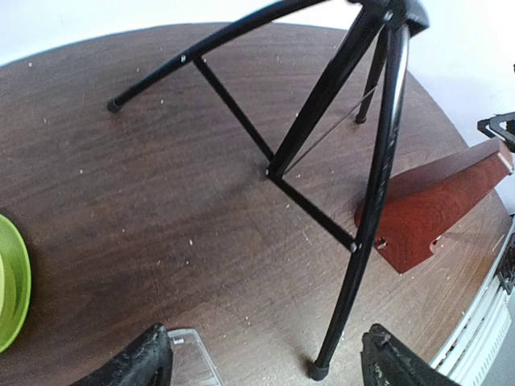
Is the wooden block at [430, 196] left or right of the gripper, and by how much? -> Right by 17.1cm
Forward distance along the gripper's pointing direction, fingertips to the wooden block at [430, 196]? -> About 16.8cm
